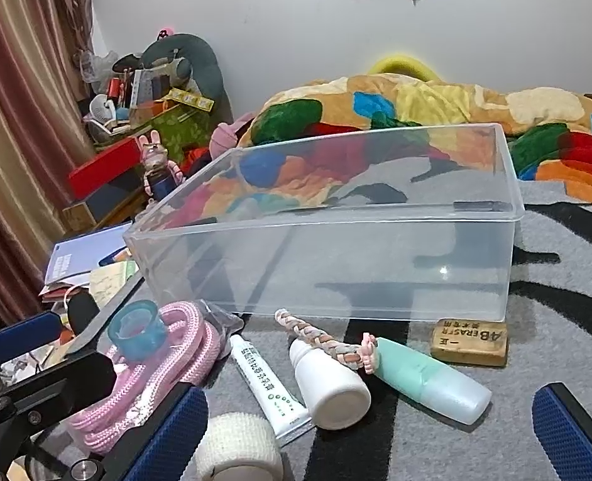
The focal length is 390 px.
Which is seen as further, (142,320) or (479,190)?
(479,190)

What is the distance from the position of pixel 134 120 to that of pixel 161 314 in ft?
5.855

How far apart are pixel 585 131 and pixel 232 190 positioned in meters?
0.657

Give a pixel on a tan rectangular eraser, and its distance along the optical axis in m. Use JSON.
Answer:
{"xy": [470, 343], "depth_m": 0.177}

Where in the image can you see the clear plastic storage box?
(350,239)

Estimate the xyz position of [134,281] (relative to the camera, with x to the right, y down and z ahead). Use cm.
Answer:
(-16.5, 3.8, 36.8)

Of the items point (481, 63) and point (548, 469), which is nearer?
point (548, 469)

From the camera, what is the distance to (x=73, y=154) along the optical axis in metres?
1.722

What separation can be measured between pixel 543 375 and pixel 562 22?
1716 mm

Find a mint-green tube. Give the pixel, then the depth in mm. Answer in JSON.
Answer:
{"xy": [432, 381], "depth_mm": 161}

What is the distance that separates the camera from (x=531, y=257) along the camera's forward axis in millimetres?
231

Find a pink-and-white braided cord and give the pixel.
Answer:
(322, 343)

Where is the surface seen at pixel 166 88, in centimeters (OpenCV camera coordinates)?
(-67.2, -76.6, 178.6)

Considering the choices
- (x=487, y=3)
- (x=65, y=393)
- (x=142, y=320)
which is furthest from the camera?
(x=487, y=3)

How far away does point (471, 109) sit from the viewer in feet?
2.494

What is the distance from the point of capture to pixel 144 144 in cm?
124.3

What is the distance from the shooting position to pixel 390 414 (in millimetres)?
167

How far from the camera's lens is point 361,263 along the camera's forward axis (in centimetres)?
20.6

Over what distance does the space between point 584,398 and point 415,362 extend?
0.087 m

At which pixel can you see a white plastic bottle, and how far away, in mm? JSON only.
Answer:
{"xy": [328, 387], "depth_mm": 160}

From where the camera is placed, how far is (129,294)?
0.348 metres

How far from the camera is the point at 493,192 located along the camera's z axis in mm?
302
